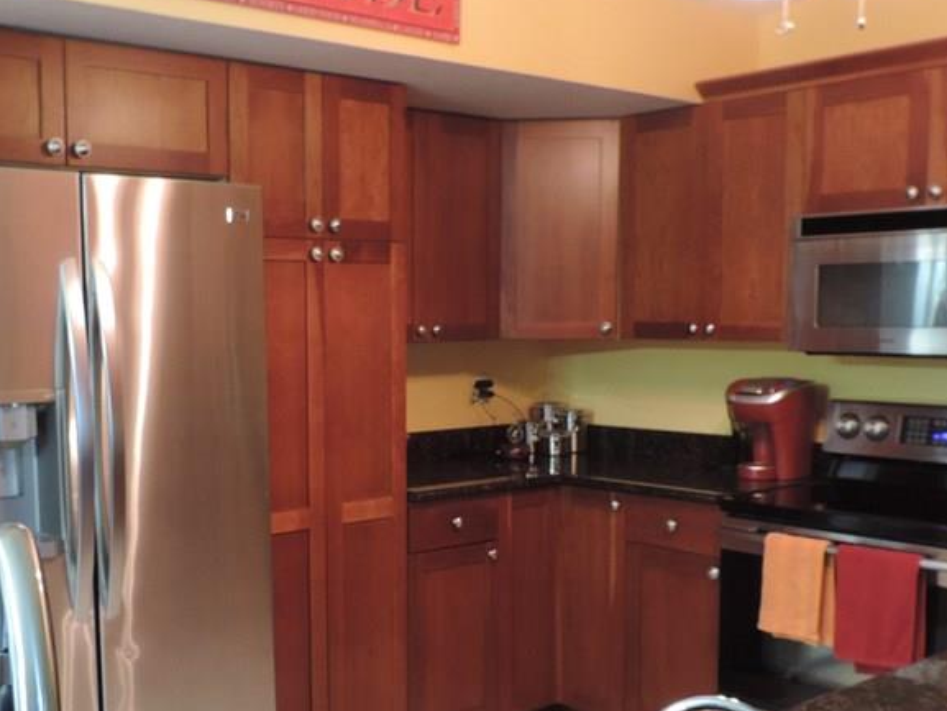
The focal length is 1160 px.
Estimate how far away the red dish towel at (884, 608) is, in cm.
302.7
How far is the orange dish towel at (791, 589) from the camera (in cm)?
321.0
